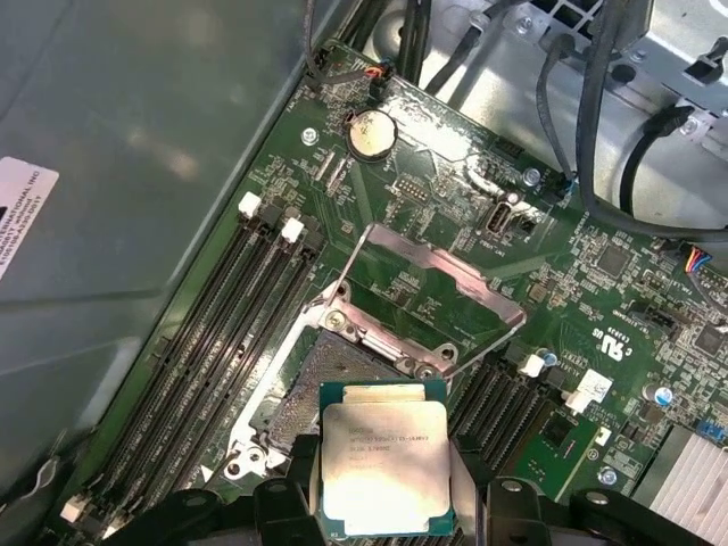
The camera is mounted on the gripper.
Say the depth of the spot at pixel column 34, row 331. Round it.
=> 12 centimeters
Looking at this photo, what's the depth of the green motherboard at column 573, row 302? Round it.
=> 20 centimeters
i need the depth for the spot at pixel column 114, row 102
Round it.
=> 10 centimeters
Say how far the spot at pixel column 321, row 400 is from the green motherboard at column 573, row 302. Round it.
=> 12 centimeters
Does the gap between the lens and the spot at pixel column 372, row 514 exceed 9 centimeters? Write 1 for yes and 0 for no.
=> 1
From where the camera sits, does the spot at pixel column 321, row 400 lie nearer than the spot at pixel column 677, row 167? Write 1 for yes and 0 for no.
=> 1
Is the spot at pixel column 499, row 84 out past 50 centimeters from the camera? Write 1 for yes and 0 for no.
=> 0
